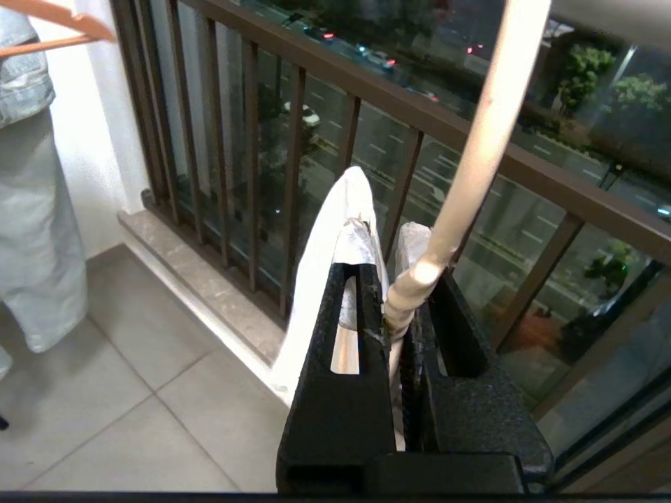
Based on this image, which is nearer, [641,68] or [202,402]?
[641,68]

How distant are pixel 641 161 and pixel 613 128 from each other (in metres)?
0.051

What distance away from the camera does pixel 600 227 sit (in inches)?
20.66

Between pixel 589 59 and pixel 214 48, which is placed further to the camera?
pixel 214 48

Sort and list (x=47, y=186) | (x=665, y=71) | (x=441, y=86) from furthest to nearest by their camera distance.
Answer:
(x=47, y=186) > (x=441, y=86) > (x=665, y=71)

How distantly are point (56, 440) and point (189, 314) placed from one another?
54.0 cm

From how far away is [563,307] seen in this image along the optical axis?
2.157ft

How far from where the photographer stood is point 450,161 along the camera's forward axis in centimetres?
67.2

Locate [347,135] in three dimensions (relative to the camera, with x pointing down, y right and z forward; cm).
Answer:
(-20.4, 2.1, 79.1)

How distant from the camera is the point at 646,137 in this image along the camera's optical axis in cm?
50.8

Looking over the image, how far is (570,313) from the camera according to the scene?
2.149ft

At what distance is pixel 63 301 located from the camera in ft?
3.479

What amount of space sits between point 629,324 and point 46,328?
3.832ft

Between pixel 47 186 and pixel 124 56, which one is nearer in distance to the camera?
pixel 47 186

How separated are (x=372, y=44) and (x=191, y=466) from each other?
1.230m

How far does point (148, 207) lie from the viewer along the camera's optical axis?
160.4 cm

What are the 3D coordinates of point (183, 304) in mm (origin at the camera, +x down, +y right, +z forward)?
(189, -551, 1644)

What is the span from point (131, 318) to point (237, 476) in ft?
2.278

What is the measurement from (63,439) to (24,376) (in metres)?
0.295

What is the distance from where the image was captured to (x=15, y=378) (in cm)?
150.6

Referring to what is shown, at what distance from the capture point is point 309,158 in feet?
2.994

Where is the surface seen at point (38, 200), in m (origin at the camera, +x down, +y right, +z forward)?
(-0.100, -0.585, 0.896)

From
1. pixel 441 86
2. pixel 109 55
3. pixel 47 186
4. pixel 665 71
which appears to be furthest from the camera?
pixel 109 55
